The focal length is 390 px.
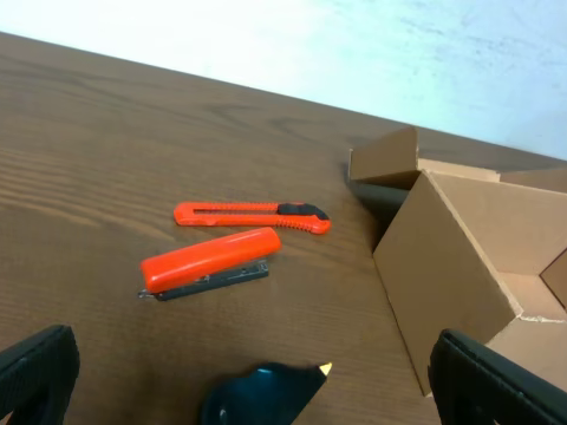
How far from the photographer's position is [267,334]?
0.27 metres

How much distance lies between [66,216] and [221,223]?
128 mm

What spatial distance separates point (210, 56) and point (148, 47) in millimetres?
93

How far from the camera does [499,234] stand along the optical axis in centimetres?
36.3

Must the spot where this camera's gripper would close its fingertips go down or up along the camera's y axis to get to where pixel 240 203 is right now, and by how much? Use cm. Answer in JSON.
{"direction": "up", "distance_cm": 4.3}

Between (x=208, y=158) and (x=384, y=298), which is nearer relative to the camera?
(x=384, y=298)

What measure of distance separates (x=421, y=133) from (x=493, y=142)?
0.467ft

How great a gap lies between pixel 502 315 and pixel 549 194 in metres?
0.17

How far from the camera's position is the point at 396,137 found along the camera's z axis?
0.34 metres

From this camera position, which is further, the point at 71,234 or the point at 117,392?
the point at 71,234

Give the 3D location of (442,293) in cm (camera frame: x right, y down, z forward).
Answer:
(11.1, 5.7, 27.9)

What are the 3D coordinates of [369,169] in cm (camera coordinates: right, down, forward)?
(8.2, -4.2, 37.9)

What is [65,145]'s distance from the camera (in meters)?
0.37

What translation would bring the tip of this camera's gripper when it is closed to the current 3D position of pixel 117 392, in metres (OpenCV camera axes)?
(-0.088, 0.071, 0.119)

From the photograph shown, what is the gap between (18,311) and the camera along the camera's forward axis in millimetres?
232

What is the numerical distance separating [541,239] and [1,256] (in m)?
0.46

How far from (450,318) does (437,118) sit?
0.46m

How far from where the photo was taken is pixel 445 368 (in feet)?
0.30

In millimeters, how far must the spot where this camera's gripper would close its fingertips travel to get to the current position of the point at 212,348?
171

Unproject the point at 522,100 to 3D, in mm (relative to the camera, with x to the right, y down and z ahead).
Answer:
(370, -174, 625)

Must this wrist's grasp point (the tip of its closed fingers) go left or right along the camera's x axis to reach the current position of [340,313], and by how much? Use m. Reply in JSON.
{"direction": "right", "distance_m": 0.053}

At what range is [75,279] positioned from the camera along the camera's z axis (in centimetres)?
26.0

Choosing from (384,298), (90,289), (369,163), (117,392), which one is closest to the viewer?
(117,392)

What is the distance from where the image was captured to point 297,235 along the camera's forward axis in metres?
0.36

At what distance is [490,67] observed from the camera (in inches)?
23.23

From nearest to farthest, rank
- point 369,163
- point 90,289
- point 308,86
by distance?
point 90,289 < point 369,163 < point 308,86

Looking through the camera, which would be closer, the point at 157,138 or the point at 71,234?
the point at 71,234
